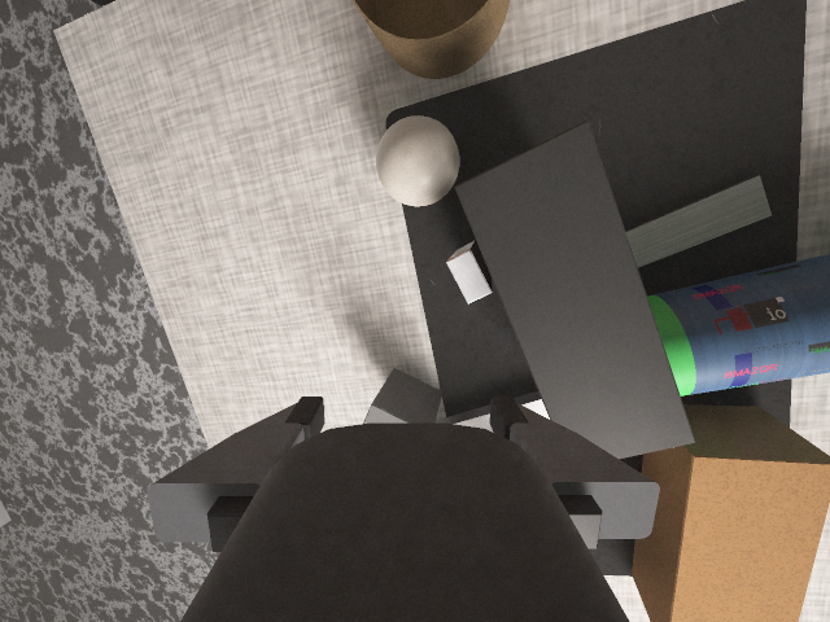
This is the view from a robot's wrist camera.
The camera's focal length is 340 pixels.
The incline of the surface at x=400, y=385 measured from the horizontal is 90°.
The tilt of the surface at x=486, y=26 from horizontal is 89°.
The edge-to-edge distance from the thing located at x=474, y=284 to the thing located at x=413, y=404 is 4.0 inches.
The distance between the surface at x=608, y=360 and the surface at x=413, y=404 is 6.0 inches.
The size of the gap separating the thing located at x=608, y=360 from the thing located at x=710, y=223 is 0.9 inches.
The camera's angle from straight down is 19°.
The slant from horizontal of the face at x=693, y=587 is 0°.
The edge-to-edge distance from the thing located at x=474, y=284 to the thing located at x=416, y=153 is 1.5 inches.
